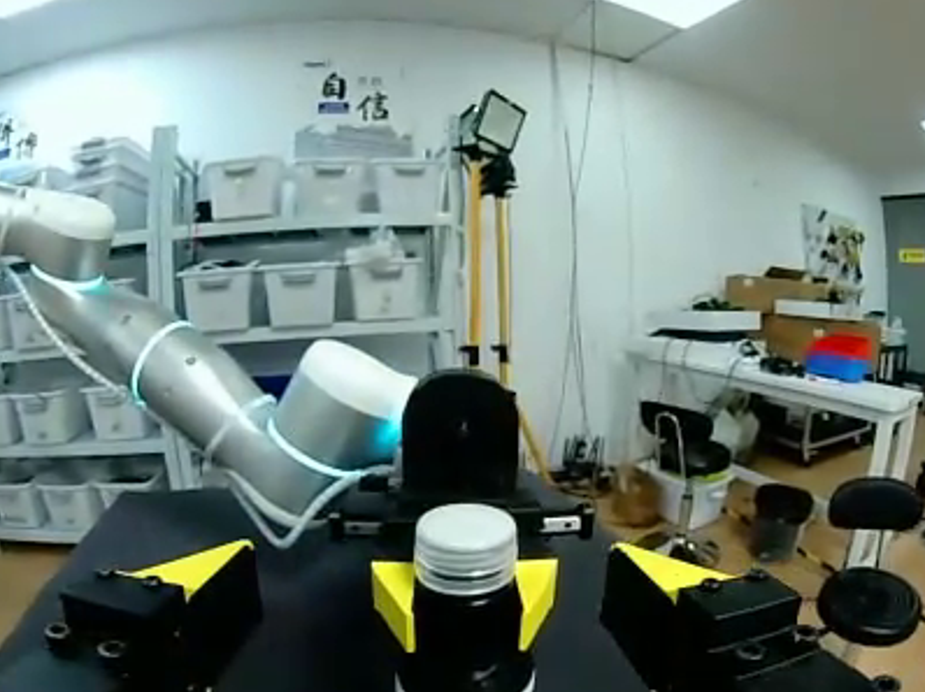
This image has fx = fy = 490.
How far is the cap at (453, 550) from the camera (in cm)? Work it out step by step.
Real size ≈ 3.9 cm
Endpoints: (414, 550), (517, 550)
Size in pixels = 517 - 414 = 103 px
Depth = focal length * real size / size in pixels = 490 * 3.9 / 103 = 18.6 cm
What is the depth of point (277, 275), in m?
1.68
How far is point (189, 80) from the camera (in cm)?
181.1
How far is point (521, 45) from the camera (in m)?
2.15
